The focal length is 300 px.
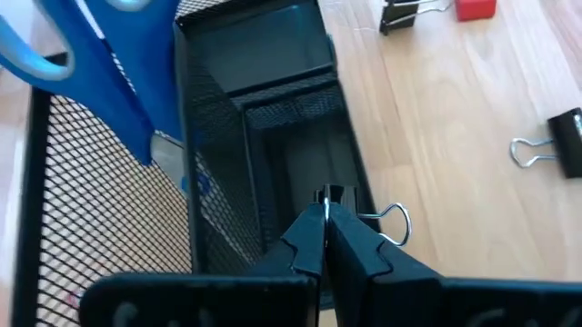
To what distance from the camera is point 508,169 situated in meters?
0.156

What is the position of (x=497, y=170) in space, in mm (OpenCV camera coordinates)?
(110, 2, 157)

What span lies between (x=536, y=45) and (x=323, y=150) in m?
0.139

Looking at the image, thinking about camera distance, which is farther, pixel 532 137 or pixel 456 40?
pixel 456 40

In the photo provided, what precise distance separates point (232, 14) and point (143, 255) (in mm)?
181

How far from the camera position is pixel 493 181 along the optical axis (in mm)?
156

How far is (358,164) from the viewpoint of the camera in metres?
0.168

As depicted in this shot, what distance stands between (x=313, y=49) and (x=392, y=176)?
0.100 m

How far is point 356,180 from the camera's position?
0.554ft

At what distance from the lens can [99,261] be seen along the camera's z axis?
7.37 inches

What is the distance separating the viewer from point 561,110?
0.159 meters

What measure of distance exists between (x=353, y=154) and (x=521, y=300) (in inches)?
5.52

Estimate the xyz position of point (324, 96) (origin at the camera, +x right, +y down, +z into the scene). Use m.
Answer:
(0.019, -0.042, 0.178)

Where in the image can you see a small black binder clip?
(333, 194)

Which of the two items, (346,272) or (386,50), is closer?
(346,272)

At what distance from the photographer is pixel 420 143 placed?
0.169 m

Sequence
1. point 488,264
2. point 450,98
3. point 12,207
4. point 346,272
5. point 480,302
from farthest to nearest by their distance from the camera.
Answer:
point 12,207 > point 450,98 > point 488,264 > point 346,272 > point 480,302

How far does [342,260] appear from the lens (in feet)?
0.249
